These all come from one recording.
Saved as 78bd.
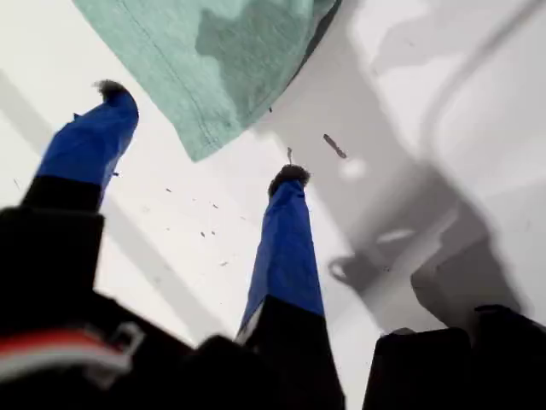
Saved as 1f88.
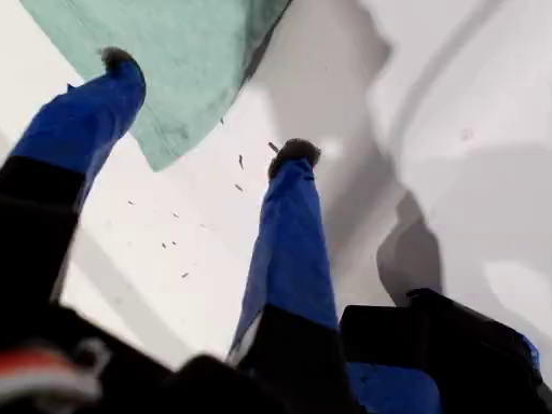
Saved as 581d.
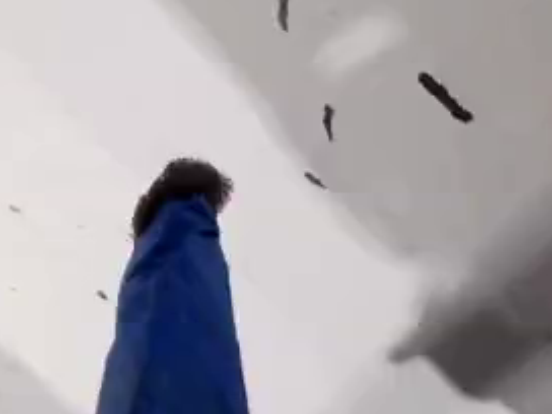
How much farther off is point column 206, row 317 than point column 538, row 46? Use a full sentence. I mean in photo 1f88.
Subtracting the depth of point column 538, row 46 from that of point column 206, row 317 gives 12.5 centimeters.
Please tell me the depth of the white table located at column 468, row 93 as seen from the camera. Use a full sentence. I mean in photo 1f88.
The white table located at column 468, row 93 lies at roughly 25.1 centimeters from the camera.
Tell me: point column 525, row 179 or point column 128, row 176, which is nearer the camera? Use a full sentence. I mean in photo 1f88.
From the camera's viewpoint, the closer of point column 525, row 179 and point column 128, row 176 is point column 525, row 179.
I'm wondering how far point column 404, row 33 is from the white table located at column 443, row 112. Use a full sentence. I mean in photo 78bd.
In the real scene, the white table located at column 443, row 112 and point column 404, row 33 are separated by 3.6 centimeters, point to point.
